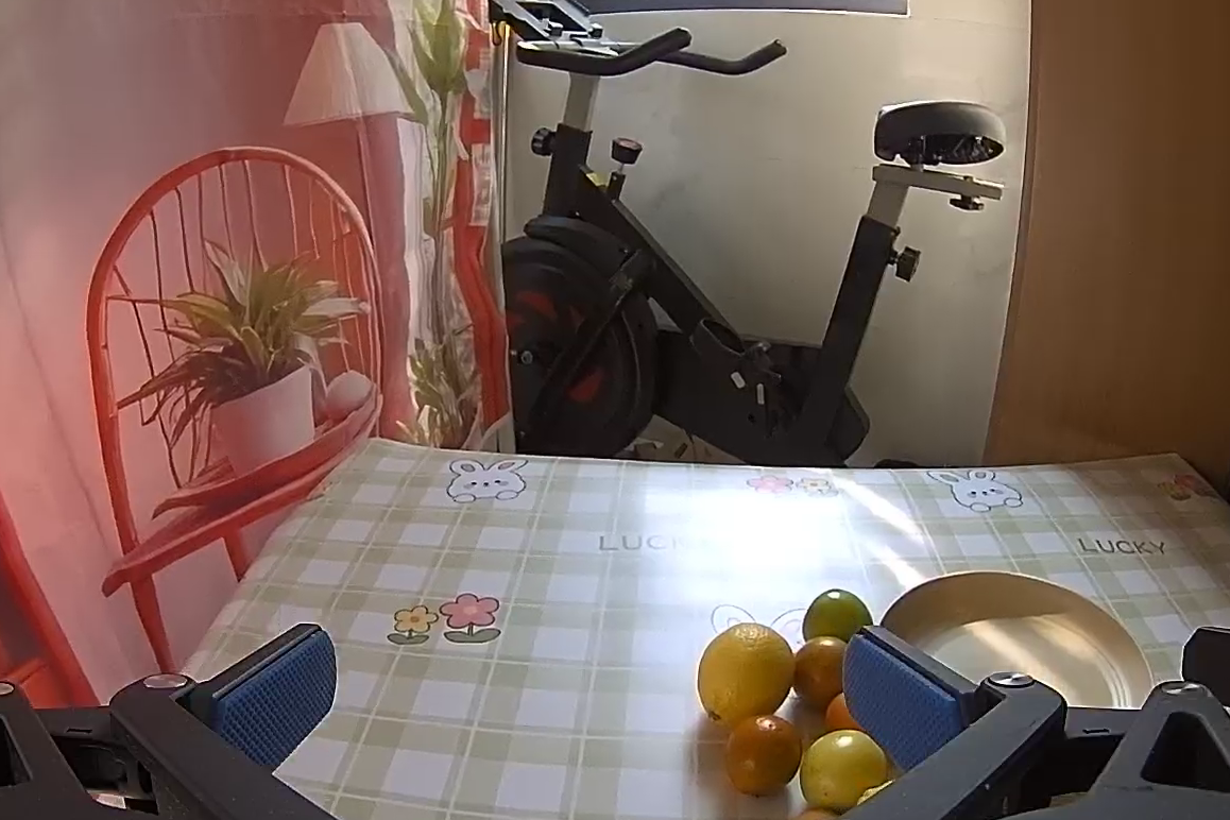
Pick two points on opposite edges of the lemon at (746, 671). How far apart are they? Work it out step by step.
Actual size ≈ 5.6 cm
Opposite edges: (696, 687), (792, 657)
Size in pixels = √((792 - 696)² + (687 - 657)²) = 101 px
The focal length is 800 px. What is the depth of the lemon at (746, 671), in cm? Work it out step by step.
Distance from the camera = focal length · actual size / size in pixels = 800 · 5.6 / 101 = 44.4 cm
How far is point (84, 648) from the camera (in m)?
0.595
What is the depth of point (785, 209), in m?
1.480
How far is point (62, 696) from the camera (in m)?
0.569
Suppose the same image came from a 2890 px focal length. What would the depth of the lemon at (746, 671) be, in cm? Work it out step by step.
Distance from the camera = focal length · actual size / size in pixels = 2890 · 5.6 / 101 = 160.2 cm
